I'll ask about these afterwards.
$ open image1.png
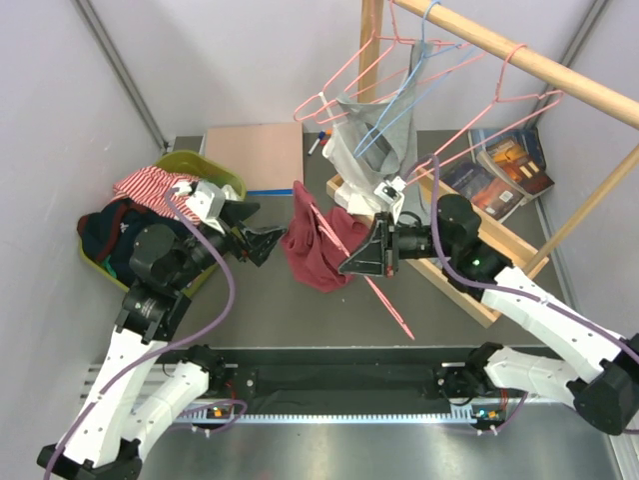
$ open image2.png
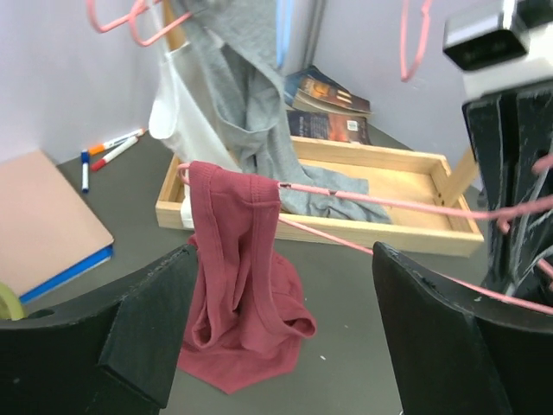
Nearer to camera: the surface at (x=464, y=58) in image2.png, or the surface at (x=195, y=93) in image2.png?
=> the surface at (x=464, y=58) in image2.png
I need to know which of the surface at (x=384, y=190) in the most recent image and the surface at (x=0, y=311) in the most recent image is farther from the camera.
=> the surface at (x=384, y=190) in the most recent image
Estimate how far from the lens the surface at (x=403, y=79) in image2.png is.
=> roughly 835 mm
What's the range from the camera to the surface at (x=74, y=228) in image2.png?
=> roughly 532 mm
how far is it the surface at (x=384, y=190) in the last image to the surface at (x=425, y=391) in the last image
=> roughly 649 mm
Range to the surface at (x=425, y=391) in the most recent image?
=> roughly 94 mm
